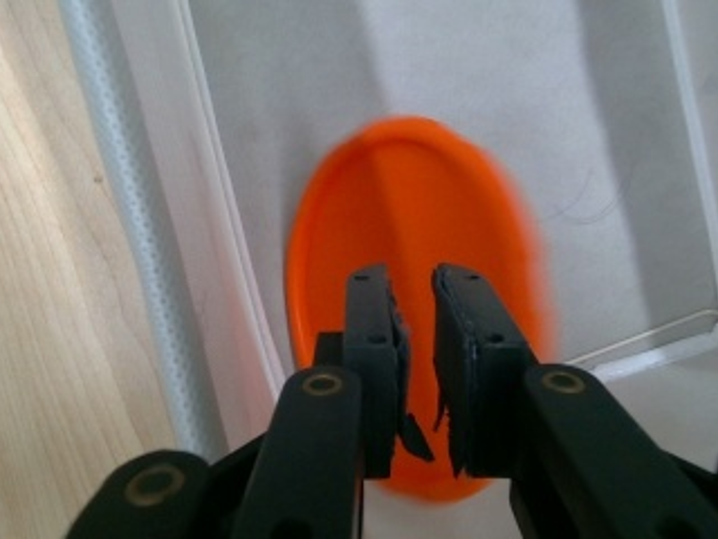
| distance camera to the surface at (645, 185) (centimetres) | 28.0 |
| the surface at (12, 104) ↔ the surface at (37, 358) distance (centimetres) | 12.6 |
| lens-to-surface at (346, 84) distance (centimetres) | 25.9 |
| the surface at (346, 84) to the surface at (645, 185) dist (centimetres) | 18.2 |
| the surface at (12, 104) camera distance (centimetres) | 24.1 |
